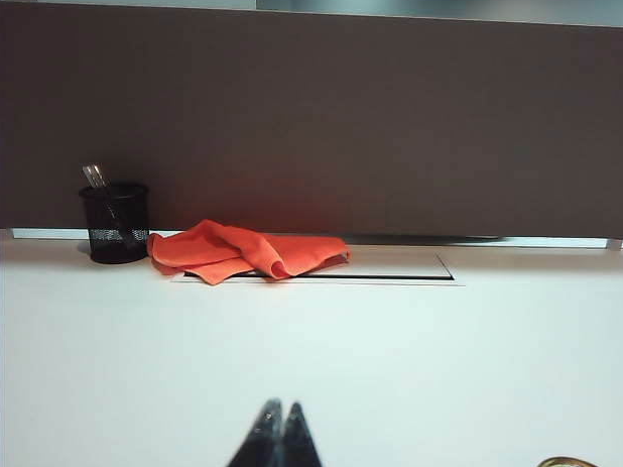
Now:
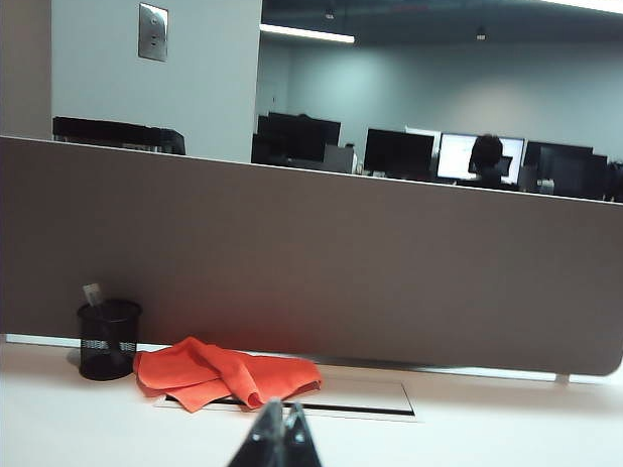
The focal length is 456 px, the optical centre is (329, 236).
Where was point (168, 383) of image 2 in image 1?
[186, 261]
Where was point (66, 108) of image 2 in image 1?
hidden
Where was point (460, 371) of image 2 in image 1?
[500, 243]
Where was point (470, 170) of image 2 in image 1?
hidden
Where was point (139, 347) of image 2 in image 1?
[152, 232]
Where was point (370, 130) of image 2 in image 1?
hidden
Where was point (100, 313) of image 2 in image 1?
[103, 192]
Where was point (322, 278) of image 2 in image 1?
[342, 145]
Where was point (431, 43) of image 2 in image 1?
out of view
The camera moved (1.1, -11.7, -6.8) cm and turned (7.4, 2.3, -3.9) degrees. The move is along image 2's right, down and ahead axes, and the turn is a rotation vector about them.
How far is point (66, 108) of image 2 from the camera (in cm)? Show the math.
In image 1: hidden, so can't triangulate
Depth by eye ~ 181.8 cm
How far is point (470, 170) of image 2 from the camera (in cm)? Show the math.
In image 1: hidden, so can't triangulate
Depth by eye ~ 339.9 cm
